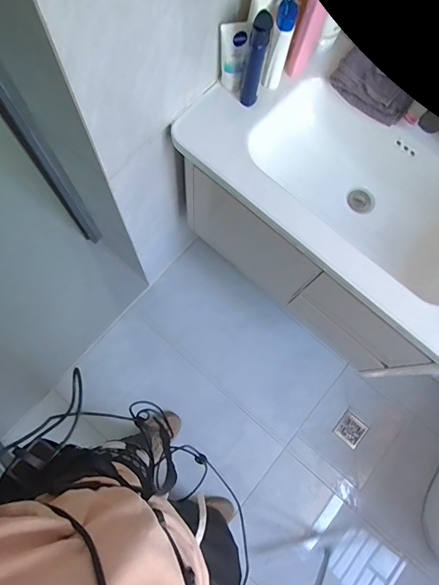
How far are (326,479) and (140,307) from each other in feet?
3.195

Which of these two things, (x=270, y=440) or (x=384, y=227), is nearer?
(x=384, y=227)

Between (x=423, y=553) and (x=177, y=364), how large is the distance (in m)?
1.147

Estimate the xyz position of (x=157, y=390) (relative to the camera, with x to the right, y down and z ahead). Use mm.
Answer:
(-259, 407, 1554)

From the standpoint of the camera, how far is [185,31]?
643mm

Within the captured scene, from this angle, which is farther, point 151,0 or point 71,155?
point 71,155

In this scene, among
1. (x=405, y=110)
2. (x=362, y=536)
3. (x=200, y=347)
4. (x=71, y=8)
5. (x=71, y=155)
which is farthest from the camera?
(x=200, y=347)

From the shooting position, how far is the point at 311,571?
127.9cm

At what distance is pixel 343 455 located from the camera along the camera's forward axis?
56.55 inches

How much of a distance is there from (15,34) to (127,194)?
35.7cm

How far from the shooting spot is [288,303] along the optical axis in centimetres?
157.5

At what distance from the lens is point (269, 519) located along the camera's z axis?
1354mm

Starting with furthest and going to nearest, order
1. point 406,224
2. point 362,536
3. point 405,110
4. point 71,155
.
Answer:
point 362,536 → point 71,155 → point 406,224 → point 405,110

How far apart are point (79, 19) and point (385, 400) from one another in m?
1.515

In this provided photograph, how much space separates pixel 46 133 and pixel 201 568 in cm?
104.4

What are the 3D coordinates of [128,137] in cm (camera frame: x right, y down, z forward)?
(-17.2, -29.2, 71.0)

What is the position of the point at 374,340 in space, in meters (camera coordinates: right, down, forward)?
(0.623, 0.191, 1.508)

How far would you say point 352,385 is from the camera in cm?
148.8

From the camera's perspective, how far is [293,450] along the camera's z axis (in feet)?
4.669

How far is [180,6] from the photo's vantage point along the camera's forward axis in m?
0.594

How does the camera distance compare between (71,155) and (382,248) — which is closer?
(382,248)

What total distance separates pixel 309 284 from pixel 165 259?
0.598m

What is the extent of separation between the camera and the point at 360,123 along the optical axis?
0.853m
